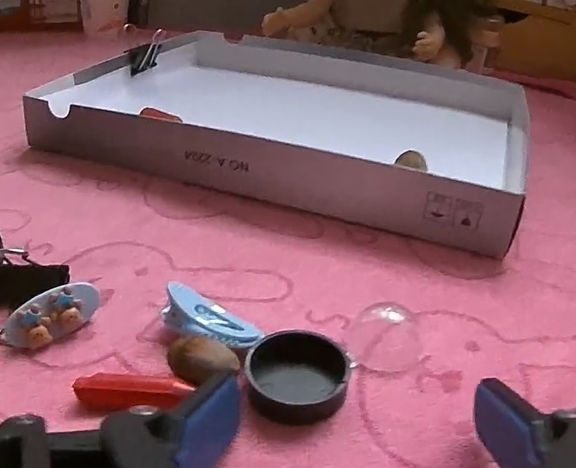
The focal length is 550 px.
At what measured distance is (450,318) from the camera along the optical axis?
0.696 feet

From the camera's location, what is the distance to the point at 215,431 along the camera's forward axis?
0.387 feet

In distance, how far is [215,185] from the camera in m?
0.29

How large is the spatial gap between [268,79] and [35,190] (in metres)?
0.25

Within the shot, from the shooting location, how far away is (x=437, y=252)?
25.3 cm

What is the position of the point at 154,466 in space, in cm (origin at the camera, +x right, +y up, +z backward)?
(-2.1, -3.5, -7.7)

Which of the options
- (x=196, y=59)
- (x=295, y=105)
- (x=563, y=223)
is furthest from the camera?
(x=196, y=59)

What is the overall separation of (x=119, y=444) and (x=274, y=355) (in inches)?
3.97

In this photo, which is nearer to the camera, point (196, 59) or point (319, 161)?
point (319, 161)

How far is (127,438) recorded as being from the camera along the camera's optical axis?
0.09 metres

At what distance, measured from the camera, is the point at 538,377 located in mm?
184

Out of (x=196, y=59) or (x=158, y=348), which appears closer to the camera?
(x=158, y=348)

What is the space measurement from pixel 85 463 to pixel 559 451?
0.08 m

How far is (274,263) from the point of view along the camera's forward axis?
24.1 cm

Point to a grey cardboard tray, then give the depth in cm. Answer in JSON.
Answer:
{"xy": [293, 181], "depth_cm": 27.0}

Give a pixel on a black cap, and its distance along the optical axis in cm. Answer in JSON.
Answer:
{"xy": [296, 376], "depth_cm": 17.6}

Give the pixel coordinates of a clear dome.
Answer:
(389, 335)

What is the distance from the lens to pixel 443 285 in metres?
0.23

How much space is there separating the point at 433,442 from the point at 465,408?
0.78 inches

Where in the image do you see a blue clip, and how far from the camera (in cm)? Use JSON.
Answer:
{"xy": [209, 323], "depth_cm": 18.7}

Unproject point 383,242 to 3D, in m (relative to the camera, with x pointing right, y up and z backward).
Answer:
(0.045, -0.004, -0.258)
